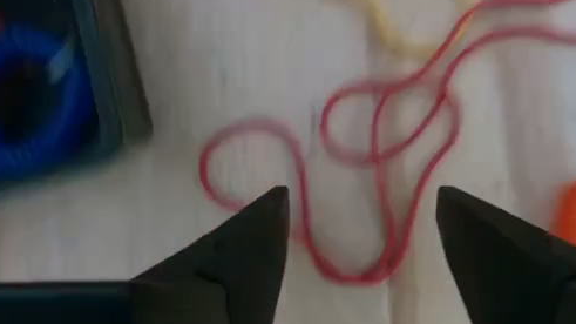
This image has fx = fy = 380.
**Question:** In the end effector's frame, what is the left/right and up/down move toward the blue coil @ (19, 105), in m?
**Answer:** Left 0.123 m, then up 0.018 m

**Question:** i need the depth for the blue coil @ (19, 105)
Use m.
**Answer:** Around 0.137 m

